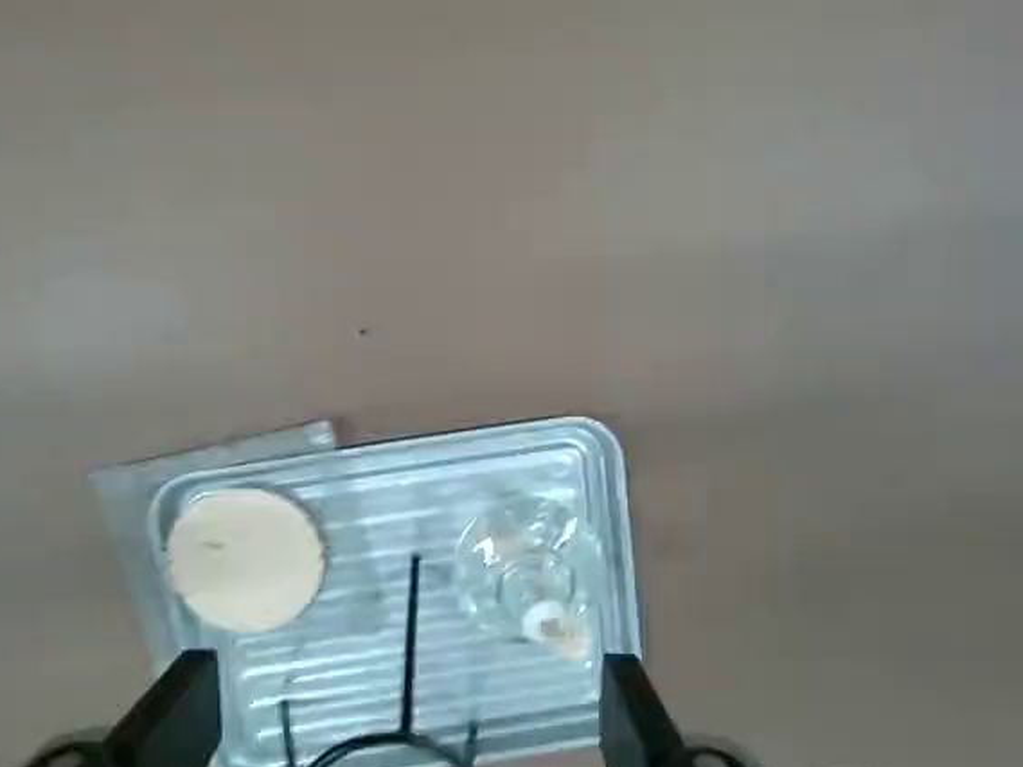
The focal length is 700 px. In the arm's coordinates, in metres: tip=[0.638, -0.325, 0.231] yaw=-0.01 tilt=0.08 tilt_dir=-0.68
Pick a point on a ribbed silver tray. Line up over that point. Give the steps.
Ribbed silver tray: pixel (385, 502)
Spot straight below the gripper: (416, 459)
Offset right in the image ≈ -0.018 m
Offset up in the image ≈ -0.024 m
Image right, in the arm's axes = (cos(yaw), sin(yaw)) = (cos(-0.01), sin(-0.01)) = (1.000, -0.010)
Image up, in the arm's axes = (-sin(yaw), cos(yaw)) = (0.010, 1.000)
Move = offset right × image right + offset up × image up = -0.018 × (1.000, -0.010) + (-0.024) × (0.010, 1.000) = (-0.018, -0.024) m
New position = tip + move = (0.638, -0.325) + (-0.018, -0.024) = (0.620, -0.349) m
Length of the move = √((-0.018)² + (-0.024)²) = 0.030 m
Lined up to begin with (within 0.02 m)? 0.030 ≥ 0.02, so no
